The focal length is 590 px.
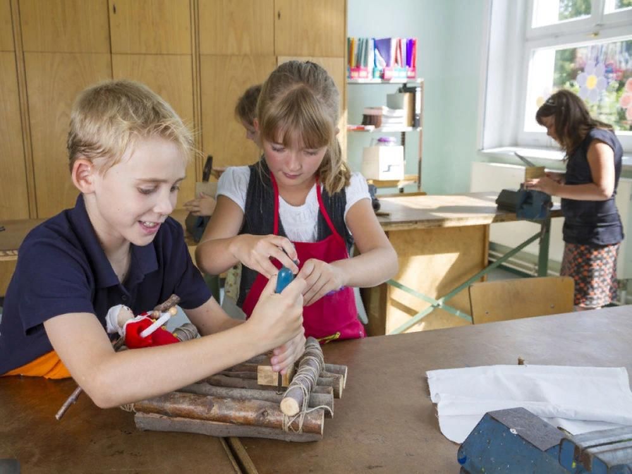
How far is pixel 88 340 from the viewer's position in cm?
101

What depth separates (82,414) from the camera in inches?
44.3

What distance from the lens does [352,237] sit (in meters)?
1.86

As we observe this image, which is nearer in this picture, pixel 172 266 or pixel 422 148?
pixel 172 266

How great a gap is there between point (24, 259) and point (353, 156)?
15.6ft

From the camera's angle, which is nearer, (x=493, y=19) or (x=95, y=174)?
(x=95, y=174)

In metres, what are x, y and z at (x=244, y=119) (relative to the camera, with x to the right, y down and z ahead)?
(-0.34, -0.55, 2.76)

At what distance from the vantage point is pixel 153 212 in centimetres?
113

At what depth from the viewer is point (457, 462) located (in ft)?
3.24

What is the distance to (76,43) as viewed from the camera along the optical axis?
437 cm

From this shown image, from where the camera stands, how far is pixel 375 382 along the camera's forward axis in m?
1.28

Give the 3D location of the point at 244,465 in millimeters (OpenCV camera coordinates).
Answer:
(-119, 378, 969)

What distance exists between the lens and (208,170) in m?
2.68

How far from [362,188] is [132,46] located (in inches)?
132

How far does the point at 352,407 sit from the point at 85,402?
1.76ft

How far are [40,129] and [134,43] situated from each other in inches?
38.0

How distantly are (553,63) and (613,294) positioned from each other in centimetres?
259

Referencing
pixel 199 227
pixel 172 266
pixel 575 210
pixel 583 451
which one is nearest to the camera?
pixel 583 451

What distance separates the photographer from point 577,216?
10.5ft

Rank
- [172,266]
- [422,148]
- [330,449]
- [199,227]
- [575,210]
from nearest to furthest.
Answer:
[330,449] < [172,266] < [199,227] < [575,210] < [422,148]

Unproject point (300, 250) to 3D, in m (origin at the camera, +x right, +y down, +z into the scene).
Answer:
(-0.05, 0.04, 1.75)

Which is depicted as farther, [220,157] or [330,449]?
[220,157]

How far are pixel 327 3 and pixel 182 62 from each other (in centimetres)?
130
